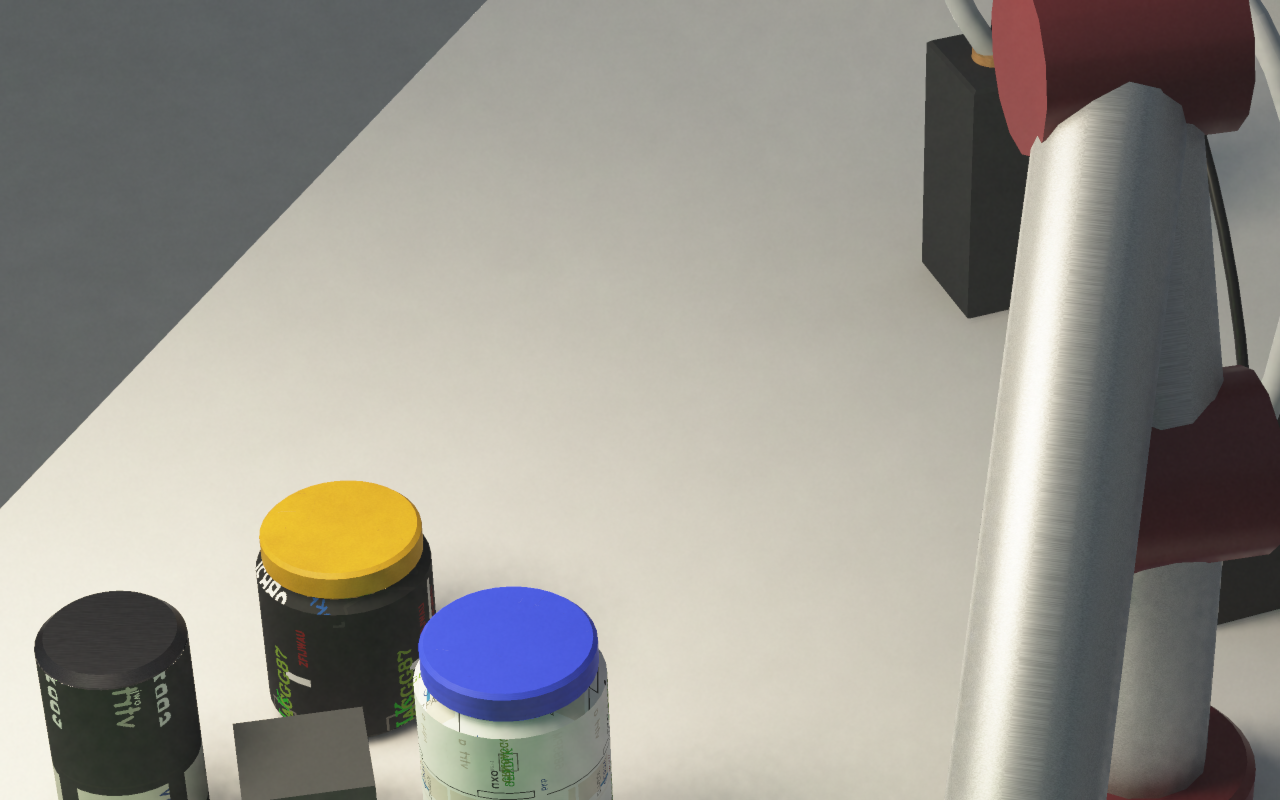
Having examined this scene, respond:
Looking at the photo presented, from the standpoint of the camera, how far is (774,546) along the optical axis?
1752 mm

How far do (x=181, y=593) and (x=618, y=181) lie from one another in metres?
0.435

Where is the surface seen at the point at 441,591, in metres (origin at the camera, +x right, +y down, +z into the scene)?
(-0.098, 0.094, 1.730)

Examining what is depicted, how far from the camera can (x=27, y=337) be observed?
11.245ft

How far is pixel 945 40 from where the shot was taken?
1.877m

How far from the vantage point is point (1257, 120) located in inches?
81.82

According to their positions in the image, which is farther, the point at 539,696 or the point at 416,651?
the point at 416,651

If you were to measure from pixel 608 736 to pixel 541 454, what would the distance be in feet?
1.138

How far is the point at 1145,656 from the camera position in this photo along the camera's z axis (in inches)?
58.78

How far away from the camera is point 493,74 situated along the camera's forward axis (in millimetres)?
2149

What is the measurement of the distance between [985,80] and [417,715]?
54.1 centimetres

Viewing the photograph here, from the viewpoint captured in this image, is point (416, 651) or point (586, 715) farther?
point (416, 651)

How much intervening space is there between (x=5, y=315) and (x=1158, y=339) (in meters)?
2.222

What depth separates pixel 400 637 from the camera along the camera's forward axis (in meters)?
1.611

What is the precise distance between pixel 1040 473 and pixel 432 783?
30.4 cm

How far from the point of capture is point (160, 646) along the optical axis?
1.506m

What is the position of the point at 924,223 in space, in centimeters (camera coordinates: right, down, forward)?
(15.7, -9.7, 194.2)

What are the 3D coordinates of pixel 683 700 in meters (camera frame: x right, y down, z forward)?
(0.021, 0.142, 1.657)

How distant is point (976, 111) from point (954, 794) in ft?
1.883

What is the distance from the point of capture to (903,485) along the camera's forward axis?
70.52 inches
